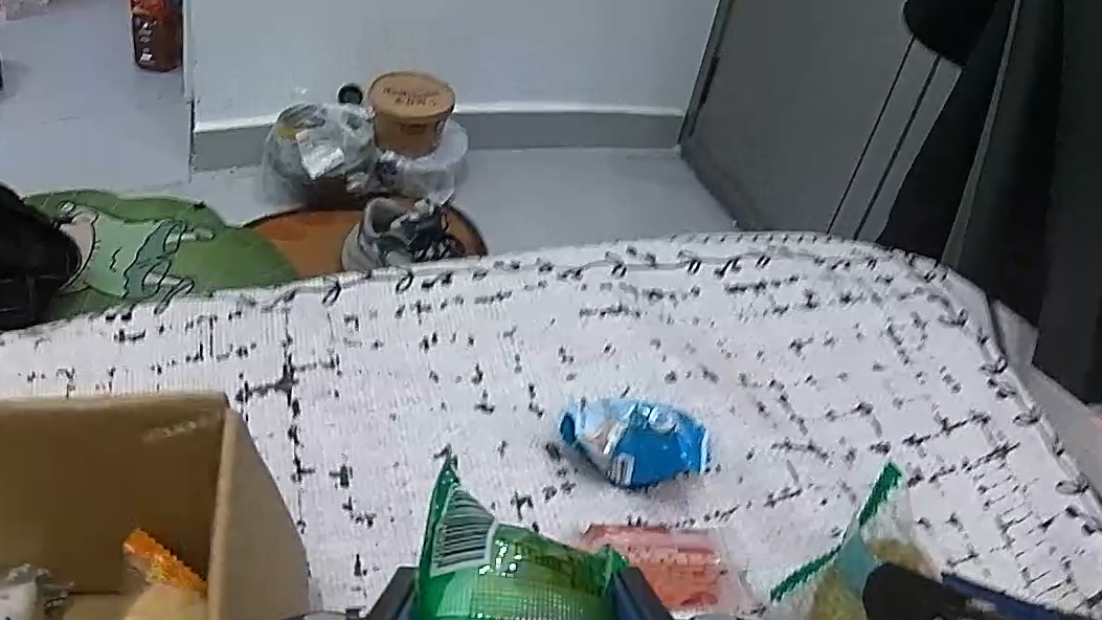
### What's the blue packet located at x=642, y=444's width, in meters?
0.035

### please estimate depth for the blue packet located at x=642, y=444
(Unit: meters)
0.295

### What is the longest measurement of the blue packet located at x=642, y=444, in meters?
0.056

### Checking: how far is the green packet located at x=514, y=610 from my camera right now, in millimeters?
131

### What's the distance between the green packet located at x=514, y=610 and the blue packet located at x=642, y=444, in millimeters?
172

